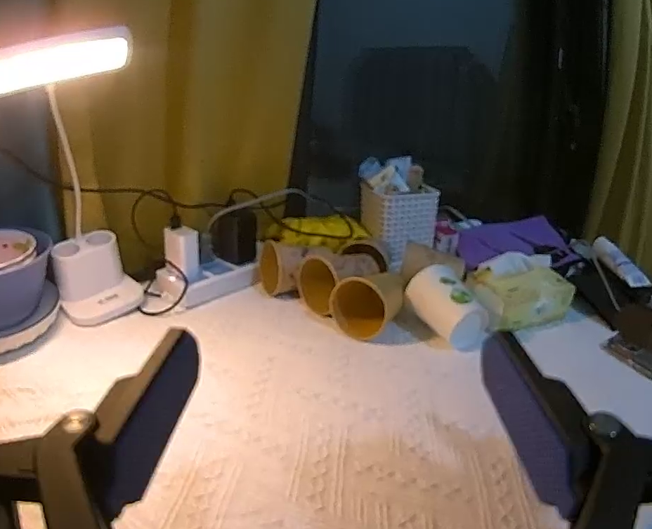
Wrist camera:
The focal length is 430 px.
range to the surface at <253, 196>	557 mm.
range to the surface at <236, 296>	545 mm.
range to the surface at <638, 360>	386 mm.
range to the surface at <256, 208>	570 mm.
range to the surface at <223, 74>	483 mm.
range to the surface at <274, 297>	551 mm.
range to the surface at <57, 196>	437 mm.
